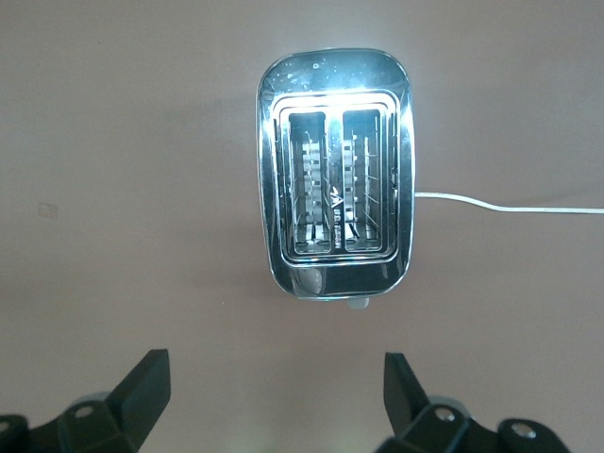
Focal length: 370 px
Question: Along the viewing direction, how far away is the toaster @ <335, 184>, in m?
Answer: 0.364 m

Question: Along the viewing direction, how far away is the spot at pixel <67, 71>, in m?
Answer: 0.517 m

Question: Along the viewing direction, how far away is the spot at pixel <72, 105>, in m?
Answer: 0.525 m

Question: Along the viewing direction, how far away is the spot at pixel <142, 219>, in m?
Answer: 0.555 m

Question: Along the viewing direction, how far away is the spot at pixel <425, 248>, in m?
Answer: 0.556 m

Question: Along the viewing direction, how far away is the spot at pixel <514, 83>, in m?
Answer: 0.508 m

